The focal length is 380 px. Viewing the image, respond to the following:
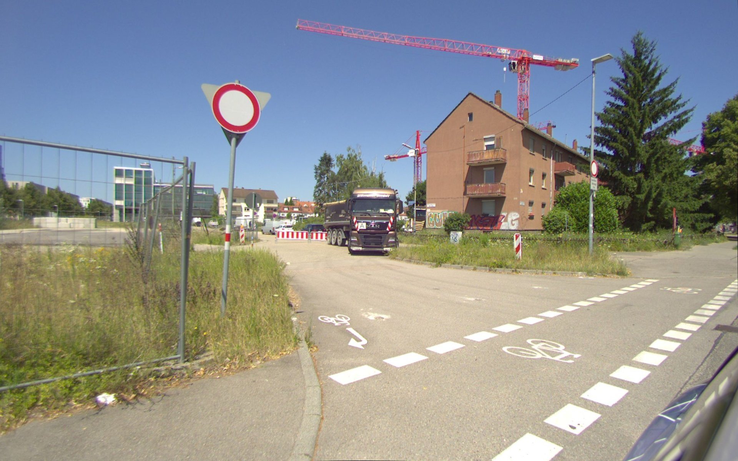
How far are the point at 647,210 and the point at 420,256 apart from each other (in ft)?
90.3

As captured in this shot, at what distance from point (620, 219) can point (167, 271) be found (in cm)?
3517

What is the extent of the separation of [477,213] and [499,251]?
19.5 m

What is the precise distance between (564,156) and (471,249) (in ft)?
101

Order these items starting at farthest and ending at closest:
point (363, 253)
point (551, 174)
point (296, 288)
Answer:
point (551, 174), point (363, 253), point (296, 288)

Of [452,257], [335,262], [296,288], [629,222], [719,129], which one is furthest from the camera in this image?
[719,129]

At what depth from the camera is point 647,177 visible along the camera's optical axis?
103ft

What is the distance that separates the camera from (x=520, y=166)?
1246 inches

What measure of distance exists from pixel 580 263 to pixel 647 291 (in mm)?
3306

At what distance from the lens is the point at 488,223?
33451mm

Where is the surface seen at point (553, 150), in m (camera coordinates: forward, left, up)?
(37.44, -18.57, 7.13)

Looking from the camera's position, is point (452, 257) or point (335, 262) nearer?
point (452, 257)

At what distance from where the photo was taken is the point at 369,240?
19075 mm

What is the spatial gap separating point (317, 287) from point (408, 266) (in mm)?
5795

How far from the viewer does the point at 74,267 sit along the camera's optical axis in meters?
4.78

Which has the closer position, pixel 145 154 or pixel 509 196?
pixel 145 154

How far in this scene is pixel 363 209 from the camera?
21.3 meters

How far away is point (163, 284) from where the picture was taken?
5212 mm

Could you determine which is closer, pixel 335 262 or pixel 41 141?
pixel 41 141

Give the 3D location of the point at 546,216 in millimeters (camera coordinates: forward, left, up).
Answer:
(29607, -14159, 685)

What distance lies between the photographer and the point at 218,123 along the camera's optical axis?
456 cm

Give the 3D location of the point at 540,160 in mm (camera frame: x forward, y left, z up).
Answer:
(35053, -16235, 5778)

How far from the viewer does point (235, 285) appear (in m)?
5.87
